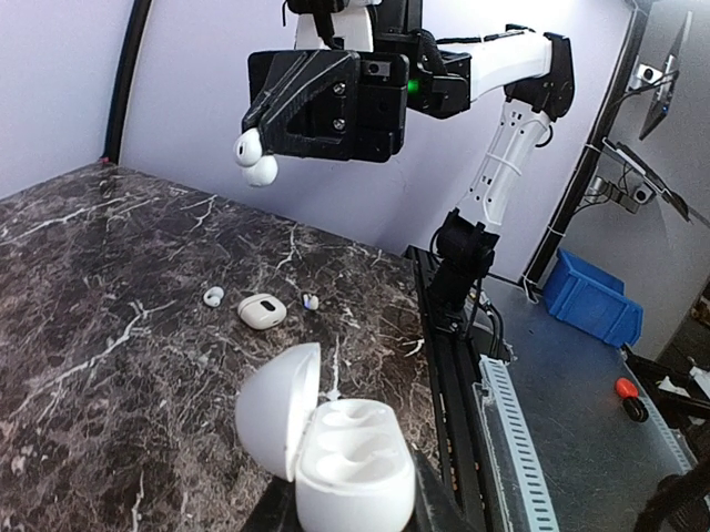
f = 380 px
Question: How far off is point (121, 48) from point (641, 180) (inches)?
Answer: 48.5 inches

Question: How far off is point (169, 243) from point (186, 452) (inches)?
Answer: 13.3 inches

Question: How far off is point (418, 504) from point (49, 51) (inches)?
Answer: 30.6 inches

